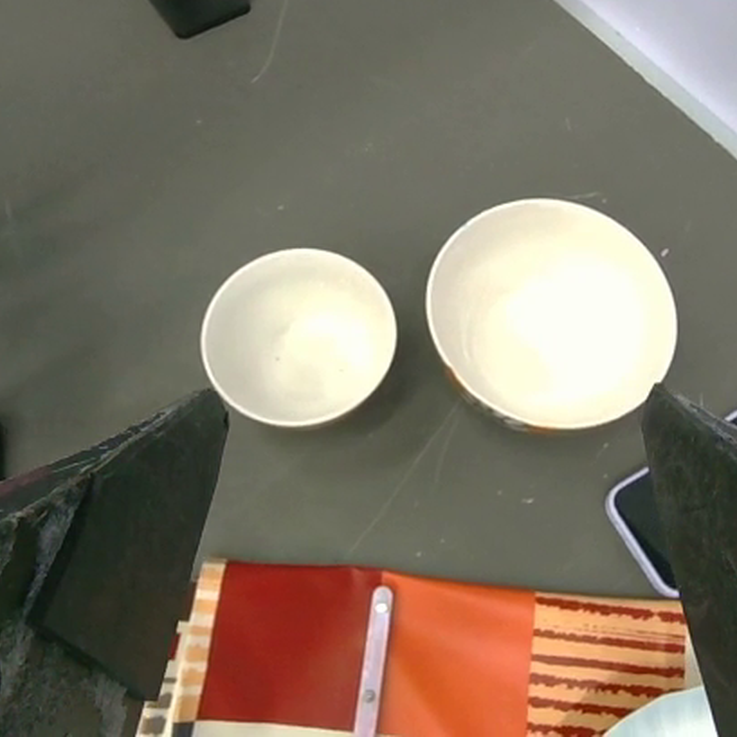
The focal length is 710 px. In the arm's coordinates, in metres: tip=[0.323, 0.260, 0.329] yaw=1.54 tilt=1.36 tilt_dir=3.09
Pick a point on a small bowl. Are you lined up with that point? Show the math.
Small bowl: at (298, 336)
Where the gripper would land, going straight down: (383, 582)
Offset right in the picture ≈ -0.064 m
Offset up in the picture ≈ 0.153 m
Picture right, in the arm's axes = (cos(yaw), sin(yaw)) = (cos(1.54), sin(1.54)) = (0.031, 1.000)
Picture up, in the arm's axes = (-sin(yaw), cos(yaw)) = (-1.000, 0.031)
Move = offset right * picture right + offset up * picture up = -0.064 * (0.031, 1.000) + 0.153 * (-1.000, 0.031) = (-0.155, -0.059) m
New position = tip + move = (0.323, 0.260) + (-0.155, -0.059) = (0.168, 0.201) m
Length of the move = sqrt((-0.155)^2 + (-0.059)^2) = 0.166 m
Lined up (within 0.02 m)? 0.166 >= 0.02, so no
